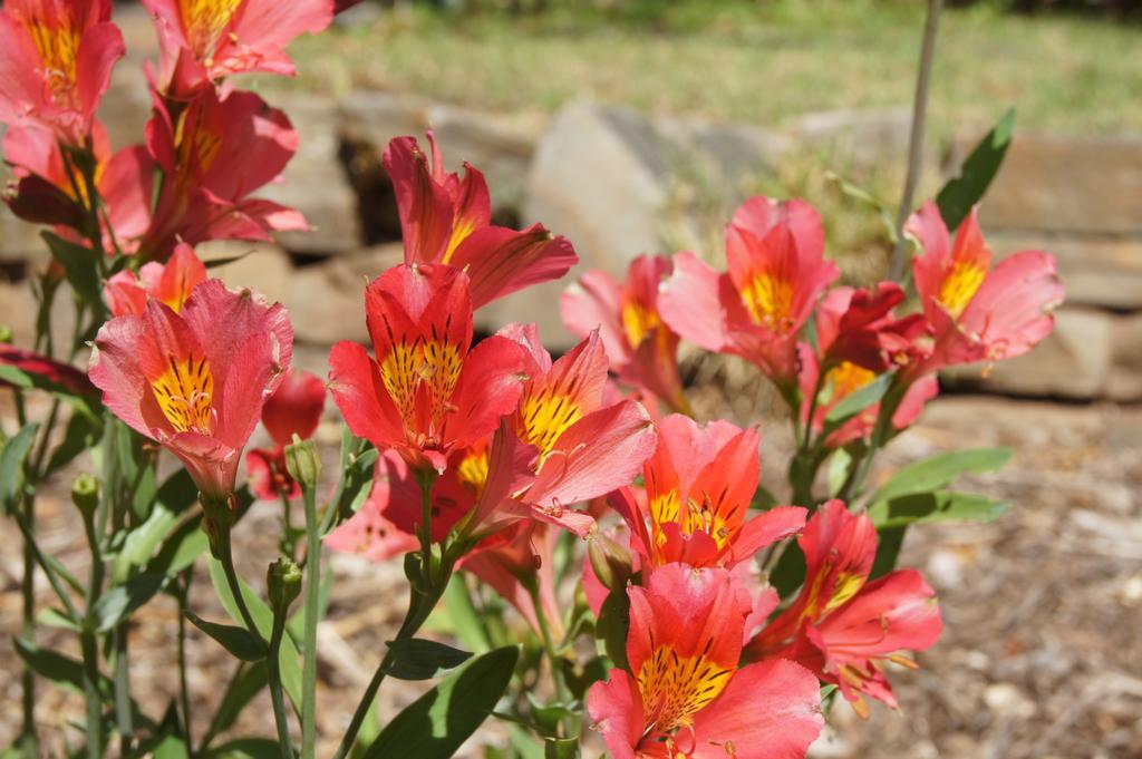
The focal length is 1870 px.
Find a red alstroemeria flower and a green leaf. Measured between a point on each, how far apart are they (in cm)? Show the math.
Red alstroemeria flower: pixel (196, 376), depth: about 53.4 cm
Green leaf: pixel (263, 629), depth: about 58.9 cm
Offset in the image plane: about 8.0 cm
Depth offset = 58.9 - 53.4 = 5.5 cm
Straight-line distance = sqrt(offset in the image plane^2 + depth offset^2) = sqrt(8.0^2 + 5.5^2) = 9.7 cm
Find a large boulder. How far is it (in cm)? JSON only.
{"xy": [626, 190], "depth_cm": 185.0}
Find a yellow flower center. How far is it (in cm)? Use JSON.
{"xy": [678, 687], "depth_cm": 54.2}
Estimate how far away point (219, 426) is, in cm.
53.2
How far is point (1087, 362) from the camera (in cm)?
192.4
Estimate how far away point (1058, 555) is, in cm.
147.8
